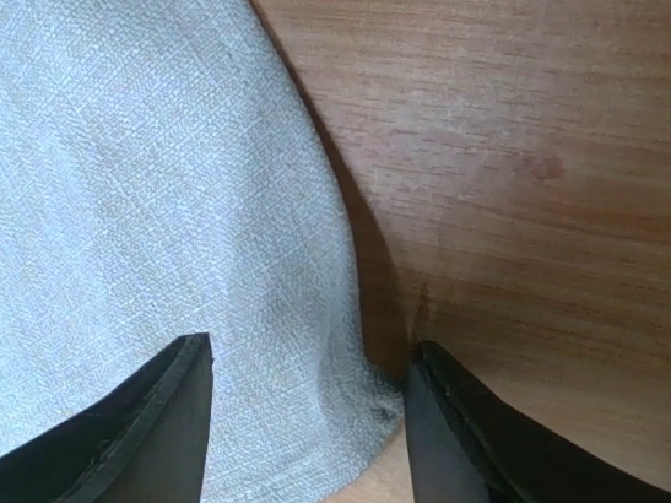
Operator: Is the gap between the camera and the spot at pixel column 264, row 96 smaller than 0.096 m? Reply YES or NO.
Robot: NO
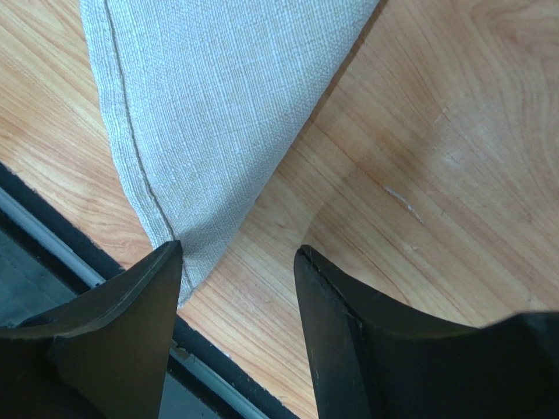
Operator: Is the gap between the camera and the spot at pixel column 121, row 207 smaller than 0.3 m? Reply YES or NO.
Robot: YES
